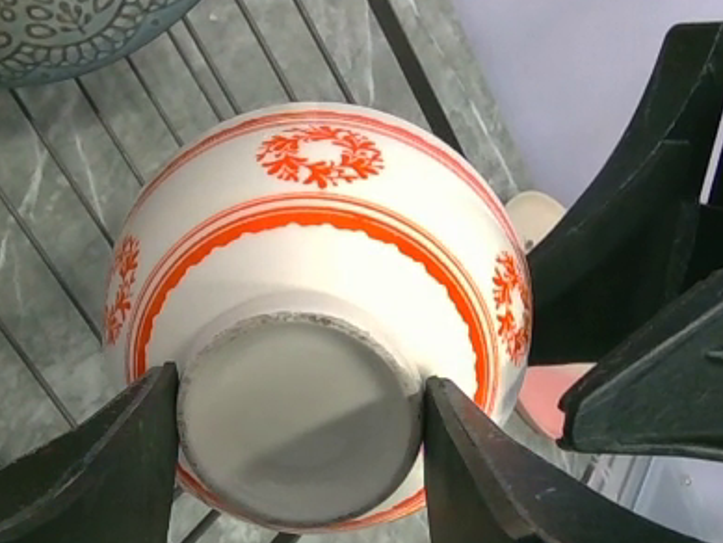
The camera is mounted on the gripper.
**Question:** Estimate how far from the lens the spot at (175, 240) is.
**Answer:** 153 mm or so.

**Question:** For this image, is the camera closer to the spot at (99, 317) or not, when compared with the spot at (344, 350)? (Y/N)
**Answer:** N

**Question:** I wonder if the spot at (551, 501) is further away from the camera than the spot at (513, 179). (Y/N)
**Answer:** N

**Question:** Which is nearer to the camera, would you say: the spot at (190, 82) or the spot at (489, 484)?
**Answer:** The spot at (489, 484) is in front.

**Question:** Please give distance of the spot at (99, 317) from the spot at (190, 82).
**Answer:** About 140 mm.

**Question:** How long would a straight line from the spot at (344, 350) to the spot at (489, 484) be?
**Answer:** Best guess: 48 mm.

